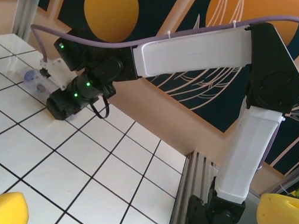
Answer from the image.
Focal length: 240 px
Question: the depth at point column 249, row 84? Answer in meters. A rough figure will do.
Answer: ~0.39 meters

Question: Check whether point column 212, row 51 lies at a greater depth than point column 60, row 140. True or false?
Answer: False

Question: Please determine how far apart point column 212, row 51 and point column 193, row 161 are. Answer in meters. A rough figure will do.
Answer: ~0.47 meters

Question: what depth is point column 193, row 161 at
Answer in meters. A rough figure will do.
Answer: ~0.76 meters

